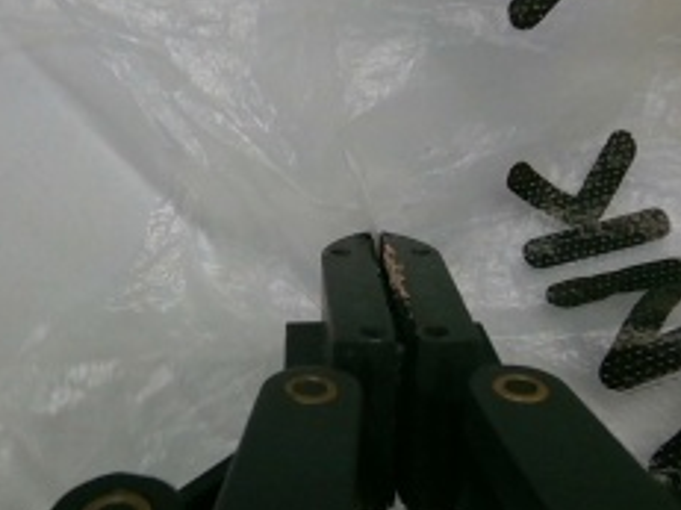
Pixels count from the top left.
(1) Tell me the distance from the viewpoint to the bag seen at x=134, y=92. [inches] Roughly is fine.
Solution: 6 in
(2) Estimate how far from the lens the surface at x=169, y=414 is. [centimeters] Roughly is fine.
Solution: 10 cm
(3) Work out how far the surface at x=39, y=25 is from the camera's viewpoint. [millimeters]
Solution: 162 mm
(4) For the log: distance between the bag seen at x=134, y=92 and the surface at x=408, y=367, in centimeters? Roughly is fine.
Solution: 10 cm
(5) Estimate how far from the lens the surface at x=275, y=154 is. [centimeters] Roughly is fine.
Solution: 13 cm
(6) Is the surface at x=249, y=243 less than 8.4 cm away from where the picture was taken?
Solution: No
